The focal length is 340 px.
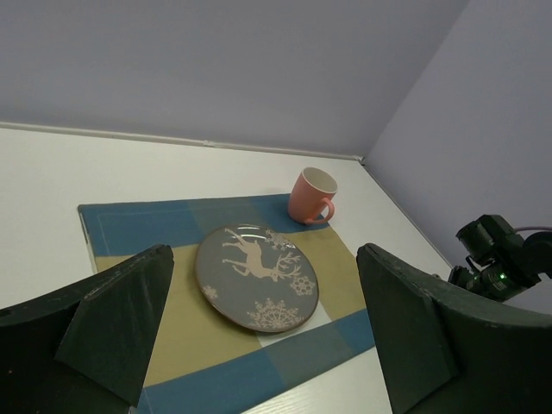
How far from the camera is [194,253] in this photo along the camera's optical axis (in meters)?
0.544

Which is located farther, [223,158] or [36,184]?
[223,158]

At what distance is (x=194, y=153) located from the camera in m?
0.755

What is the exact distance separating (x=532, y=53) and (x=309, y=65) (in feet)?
1.593

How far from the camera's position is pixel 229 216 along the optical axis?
64.3cm

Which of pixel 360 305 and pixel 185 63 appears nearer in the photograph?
pixel 360 305

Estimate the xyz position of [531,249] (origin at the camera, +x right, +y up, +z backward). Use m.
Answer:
(0.346, -0.052, -0.455)

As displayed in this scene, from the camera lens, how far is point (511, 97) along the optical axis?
762mm

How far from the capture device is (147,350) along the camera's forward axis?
122 mm

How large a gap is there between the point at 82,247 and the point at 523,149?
0.888 metres

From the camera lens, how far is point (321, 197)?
0.656 meters

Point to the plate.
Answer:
[259, 276]

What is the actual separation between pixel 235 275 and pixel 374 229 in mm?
412

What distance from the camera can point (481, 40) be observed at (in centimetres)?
81.4

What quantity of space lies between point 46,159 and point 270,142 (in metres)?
0.518

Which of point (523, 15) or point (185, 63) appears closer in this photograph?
point (185, 63)

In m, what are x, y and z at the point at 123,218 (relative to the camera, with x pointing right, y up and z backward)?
(-0.249, -0.011, -0.540)

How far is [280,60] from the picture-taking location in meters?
0.750
